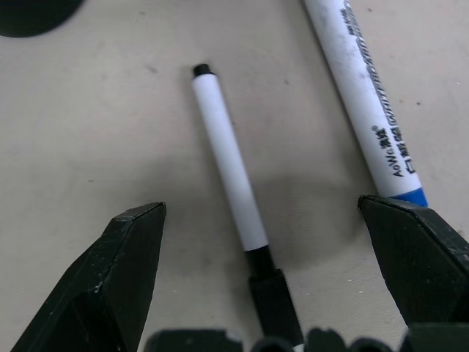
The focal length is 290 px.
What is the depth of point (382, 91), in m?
0.098
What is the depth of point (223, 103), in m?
0.105
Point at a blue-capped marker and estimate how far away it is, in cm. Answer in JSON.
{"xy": [364, 106], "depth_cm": 9.8}
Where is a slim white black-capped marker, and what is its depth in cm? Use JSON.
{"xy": [233, 192], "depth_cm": 10.1}
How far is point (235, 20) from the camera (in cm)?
10.9
